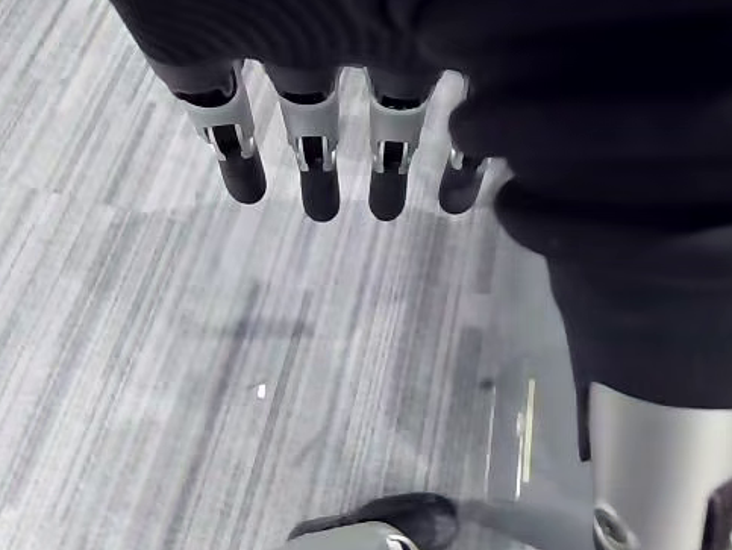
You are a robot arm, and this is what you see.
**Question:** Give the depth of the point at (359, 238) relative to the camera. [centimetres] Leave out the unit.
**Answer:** 61.4

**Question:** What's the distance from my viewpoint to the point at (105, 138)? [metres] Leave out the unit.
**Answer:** 0.673

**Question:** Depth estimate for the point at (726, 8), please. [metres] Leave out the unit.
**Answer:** 0.042

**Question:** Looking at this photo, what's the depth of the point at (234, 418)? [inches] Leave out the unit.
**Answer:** 21.4

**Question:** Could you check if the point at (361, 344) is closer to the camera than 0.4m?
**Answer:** nope

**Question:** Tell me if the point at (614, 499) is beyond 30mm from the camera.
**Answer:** yep

